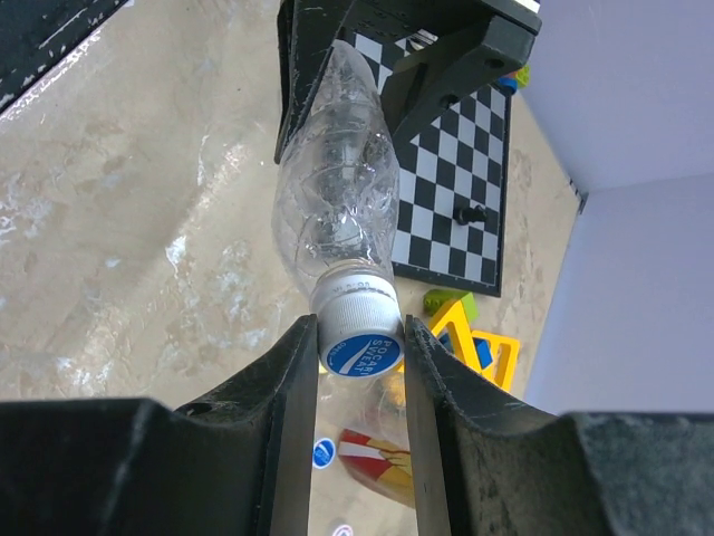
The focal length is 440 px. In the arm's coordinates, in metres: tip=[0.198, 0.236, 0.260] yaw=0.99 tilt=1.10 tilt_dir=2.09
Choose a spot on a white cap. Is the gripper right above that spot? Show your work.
White cap: pixel (360, 329)
Going straight down, the gripper lands at: (361, 327)
Error right in the image ~ -0.007 m
Error up in the image ~ 0.000 m
Image right, in the arm's axes = (cos(yaw), sin(yaw)) = (cos(0.99), sin(0.99)) = (0.549, 0.836)
Image up, in the arm's axes = (-sin(yaw), cos(yaw)) = (-0.836, 0.549)
Move = error right * image right + error up * image up = -0.007 * (0.549, 0.836) + 0.000 * (-0.836, 0.549) = (-0.004, -0.006) m
Target = tip + move = (0.198, 0.236) + (-0.004, -0.006) = (0.194, 0.230) m
Length of the move = sqrt((-0.004)**2 + (-0.006)**2) = 0.007 m
Lined up (within 0.02 m)? 0.007 < 0.02, so yes
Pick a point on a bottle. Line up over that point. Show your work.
Bottle: pixel (338, 187)
Going straight down, the gripper lands at: (361, 327)
Error right in the image ~ 0.010 m, after correcting for the viewing angle (in raw pixels, the point is left of the landing spot)
Error up in the image ~ 0.054 m
Image right, in the arm's axes = (cos(yaw), sin(yaw)) = (cos(0.99), sin(0.99)) = (0.549, 0.836)
Image up, in the arm's axes = (-sin(yaw), cos(yaw)) = (-0.836, 0.549)
Move = error right * image right + error up * image up = 0.010 * (0.549, 0.836) + 0.054 * (-0.836, 0.549) = (-0.040, 0.038) m
Target = tip + move = (0.198, 0.236) + (-0.040, 0.038) = (0.158, 0.274) m
Length of the move = sqrt((-0.040)**2 + 0.038**2) = 0.055 m
Lined up before moving (within 0.02 m)? 0.055 >= 0.02, so no
